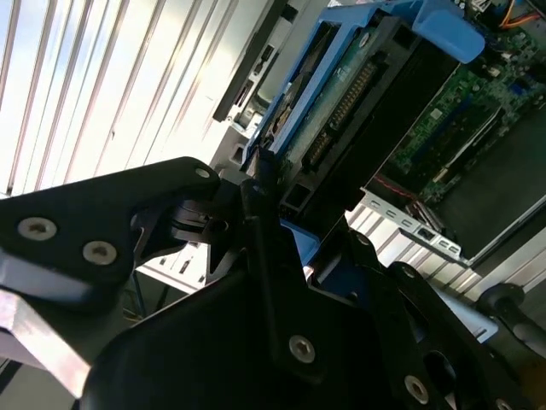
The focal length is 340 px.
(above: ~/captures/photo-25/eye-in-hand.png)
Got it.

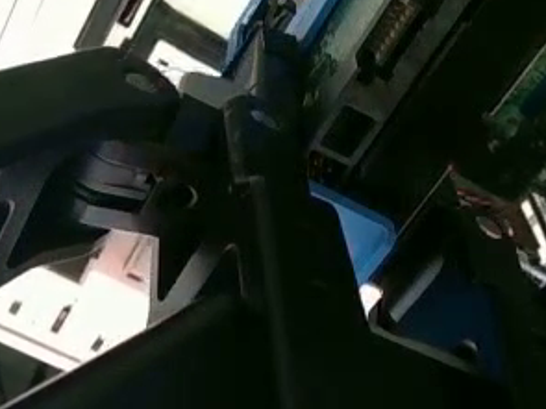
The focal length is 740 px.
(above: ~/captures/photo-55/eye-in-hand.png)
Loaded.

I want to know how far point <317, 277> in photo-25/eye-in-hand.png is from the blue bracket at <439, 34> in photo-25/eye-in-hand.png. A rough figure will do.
Around 9 centimeters
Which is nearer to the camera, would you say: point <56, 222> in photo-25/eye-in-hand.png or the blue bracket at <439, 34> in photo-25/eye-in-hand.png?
Point <56, 222> in photo-25/eye-in-hand.png
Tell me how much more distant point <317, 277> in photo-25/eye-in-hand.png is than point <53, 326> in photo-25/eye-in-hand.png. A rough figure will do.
Around 7 centimeters
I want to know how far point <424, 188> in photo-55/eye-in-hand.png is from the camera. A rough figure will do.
Around 13 centimeters
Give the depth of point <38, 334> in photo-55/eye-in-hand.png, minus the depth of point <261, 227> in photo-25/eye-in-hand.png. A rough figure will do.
59 centimeters
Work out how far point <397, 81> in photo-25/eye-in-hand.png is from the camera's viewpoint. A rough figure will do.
Around 11 centimeters
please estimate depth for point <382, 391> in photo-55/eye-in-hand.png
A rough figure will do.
Around 8 centimeters
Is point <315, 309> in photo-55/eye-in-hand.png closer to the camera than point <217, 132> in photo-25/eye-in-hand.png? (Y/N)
Y
